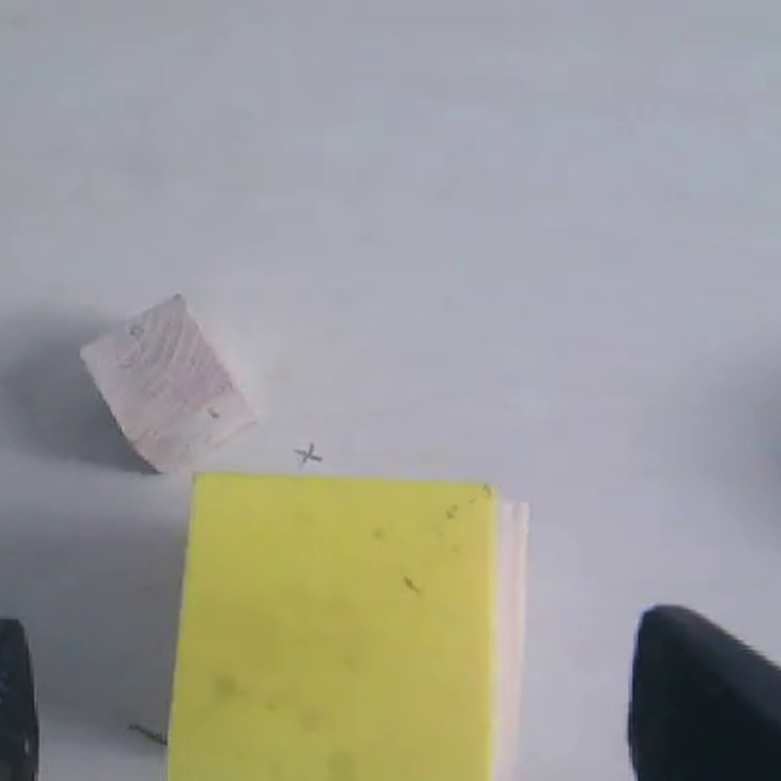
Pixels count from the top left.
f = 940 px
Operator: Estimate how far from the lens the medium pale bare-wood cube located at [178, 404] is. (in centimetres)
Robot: Roughly 30.0cm
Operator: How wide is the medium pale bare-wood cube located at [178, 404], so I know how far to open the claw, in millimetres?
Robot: Roughly 38mm
